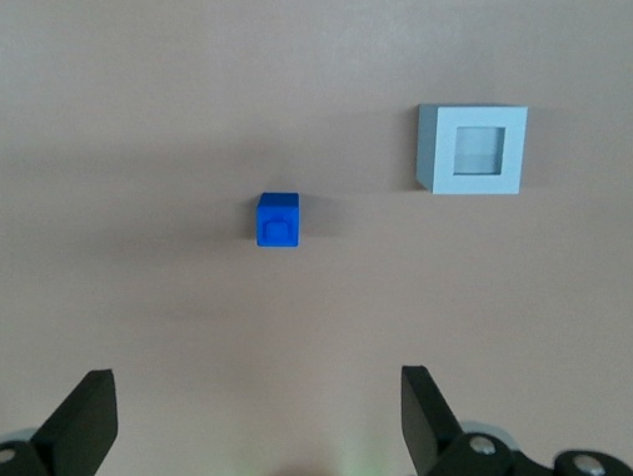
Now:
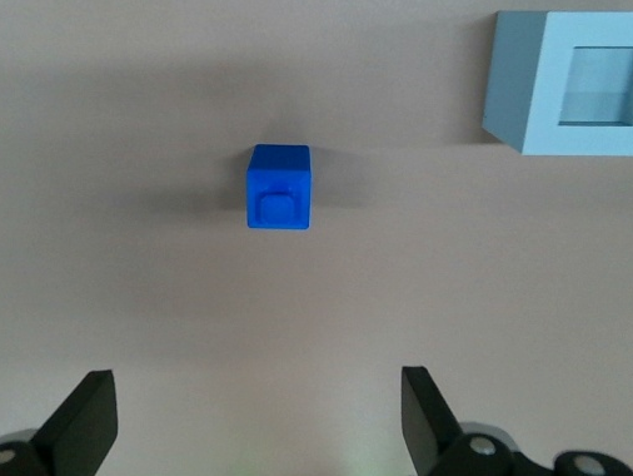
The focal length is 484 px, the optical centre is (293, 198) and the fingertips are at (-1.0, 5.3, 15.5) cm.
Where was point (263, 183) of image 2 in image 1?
[267, 215]
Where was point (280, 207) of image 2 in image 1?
[279, 230]
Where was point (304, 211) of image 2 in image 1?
[294, 233]
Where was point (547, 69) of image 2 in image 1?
[442, 140]
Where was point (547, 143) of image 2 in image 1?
[447, 186]
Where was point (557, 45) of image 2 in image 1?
[446, 126]
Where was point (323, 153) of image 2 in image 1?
[308, 198]
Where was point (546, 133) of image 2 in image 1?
[446, 180]
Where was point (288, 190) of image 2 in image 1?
[283, 219]
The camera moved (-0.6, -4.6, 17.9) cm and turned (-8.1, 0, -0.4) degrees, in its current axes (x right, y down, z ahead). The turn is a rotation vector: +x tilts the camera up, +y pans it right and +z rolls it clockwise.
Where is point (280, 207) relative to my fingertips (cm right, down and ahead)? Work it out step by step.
In image 1: (279, 230)
Lens distortion: small
Corrected for the turn = (279, 230) rotated by (8.1, 0, 0.4) degrees = (279, 161)
Parallax in y = 161 − 207 = -46 px
Pixels from centre = 161 − 198 = -37 px
Depth = (focal length × move down − pixels from centre × move ahead) ÷ parallax = (484 × (-4.6) − (-37) × 17.9) ÷ (-46) = (-2226.4 − (-662.3)) ÷ (-46) = -1564.1 ÷ (-46) = 34.0 cm
Right of the camera = (x − centre x) × depth ÷ focal length = (280 − 293) × 34.0 ÷ 484 = -0.9 cm
Down from the camera = (y − centre y) × depth ÷ focal length = (207 − 198) × 34.0 ÷ 484 = 0.6 cm
From the fingertips = (right, down, depth) − fingertips = (-0.9, 0.6, 34.0) − (-1.0, 5.3, 15.5) = (0.1, -4.7, 18.5) cm
If I closed now, would that point be between the fingertips? no
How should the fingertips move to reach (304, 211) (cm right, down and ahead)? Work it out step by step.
In image 1: (294, 233)
Lens distortion: small
Corrected for the turn = (294, 233) rotated by (8.1, 0, 0.4) degrees = (294, 164)
Parallax in y = 164 − 211 = -47 px
Pixels from centre = 164 − 198 = -34 px
Depth = (focal length × move down − pixels from centre × move ahead) ÷ parallax = (484 × (-4.6) − (-34) × 17.9) ÷ (-47) = (-2226.4 − (-608.6)) ÷ (-47) = -1617.8 ÷ (-47) = 34.4 cm
Right of the camera = (x − centre x) × depth ÷ focal length = (304 − 293) × 34.4 ÷ 484 = 0.8 cm
Down from the camera = (y − centre y) × depth ÷ focal length = (211 − 198) × 34.4 ÷ 484 = 0.9 cm
From the fingertips = (right, down, depth) − fingertips = (0.8, 0.9, 34.4) − (-1.0, 5.3, 15.5) = (1.8, -4.4, 18.9) cm
If I closed now, would that point be between the fingertips? no
